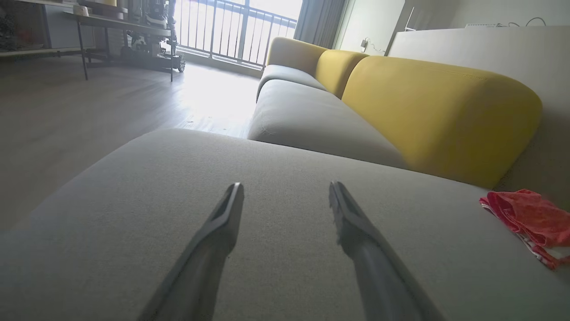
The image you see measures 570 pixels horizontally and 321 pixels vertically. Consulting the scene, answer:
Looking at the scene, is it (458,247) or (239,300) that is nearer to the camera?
(239,300)

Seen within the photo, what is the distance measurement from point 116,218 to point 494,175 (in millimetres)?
1022

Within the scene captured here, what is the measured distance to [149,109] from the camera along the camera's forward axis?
140.6 cm

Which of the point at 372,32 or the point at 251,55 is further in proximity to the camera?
the point at 251,55

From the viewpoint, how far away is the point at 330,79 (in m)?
1.832

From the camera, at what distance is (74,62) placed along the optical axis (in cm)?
191.3

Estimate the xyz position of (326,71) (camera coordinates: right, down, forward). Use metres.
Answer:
(0.392, -0.758, 2.013)

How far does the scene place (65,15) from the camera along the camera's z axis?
1499 mm

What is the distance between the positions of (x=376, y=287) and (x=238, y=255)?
0.199m

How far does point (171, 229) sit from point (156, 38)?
8.869ft

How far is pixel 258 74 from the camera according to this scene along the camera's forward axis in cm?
305.9

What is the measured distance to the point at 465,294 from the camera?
0.816ft

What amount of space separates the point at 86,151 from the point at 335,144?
1.044m

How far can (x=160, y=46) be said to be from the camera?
2.383 meters

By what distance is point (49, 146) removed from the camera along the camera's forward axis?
881 mm

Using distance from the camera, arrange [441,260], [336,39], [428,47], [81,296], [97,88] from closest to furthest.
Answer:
[81,296] → [441,260] → [428,47] → [97,88] → [336,39]

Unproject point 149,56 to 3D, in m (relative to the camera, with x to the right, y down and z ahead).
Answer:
(-1.386, -0.992, 2.194)

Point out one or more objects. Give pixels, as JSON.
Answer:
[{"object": "garment", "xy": [530, 221]}]
